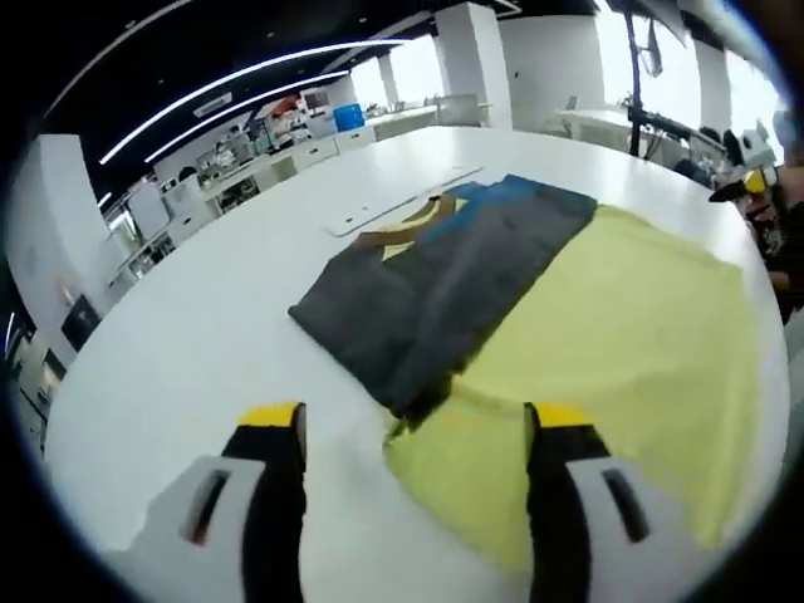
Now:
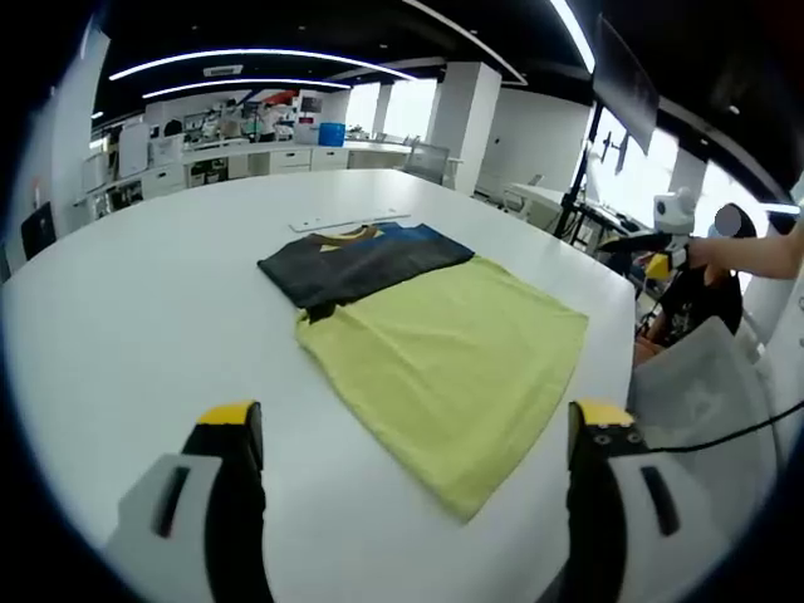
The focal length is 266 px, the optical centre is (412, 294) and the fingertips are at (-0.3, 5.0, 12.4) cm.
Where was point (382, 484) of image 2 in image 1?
out of view
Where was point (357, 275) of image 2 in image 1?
[462, 292]
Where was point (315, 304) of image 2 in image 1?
[415, 393]
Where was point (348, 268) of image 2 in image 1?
[443, 280]
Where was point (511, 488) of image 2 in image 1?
out of view
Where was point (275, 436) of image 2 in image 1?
out of view
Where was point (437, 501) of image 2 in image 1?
out of view
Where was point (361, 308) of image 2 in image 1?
[491, 363]
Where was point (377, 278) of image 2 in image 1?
[496, 287]
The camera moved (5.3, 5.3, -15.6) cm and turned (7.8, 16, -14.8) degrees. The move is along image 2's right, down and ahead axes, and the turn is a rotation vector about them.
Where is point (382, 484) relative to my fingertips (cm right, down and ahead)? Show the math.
In image 1: out of view, so can't triangulate
Depth by eye ~ 15.1 cm
Right of the camera ~ -2.1 cm
Down from the camera ~ 13.4 cm
From the fingertips = (right, down, depth) - fingertips = (-2.1, 13.4, 15.1) - (-0.3, 5.0, 12.4) = (-1.8, 8.4, 2.7) cm
Is that point where the fingertips would close? no
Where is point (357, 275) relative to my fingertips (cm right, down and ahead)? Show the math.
In image 1: (462, 292)
Lens distortion: small
With the camera's turn undone = (462, 292) rotated by (-7.8, -16, 14.8) degrees = (382, 331)
Disparity in y = 331 - 275 = 56 px
Pixels from centre = 331 - 294 = 37 px
Depth = (focal length * move down - pixels from centre * move ahead) / disparity = (266 * 5.3 - 37 * (-15.6)) / 56 = (1409.8 - (-577.2)) / 56 = 1987 / 56 = 35.5 cm
Right of the camera ~ -7.5 cm
Down from the camera ~ -2.6 cm
From the fingertips = (right, down, depth) - fingertips = (-7.5, -2.6, 35.5) - (-0.3, 5.0, 12.4) = (-7.2, -7.6, 23.1) cm
Is that point where the fingertips would close? no
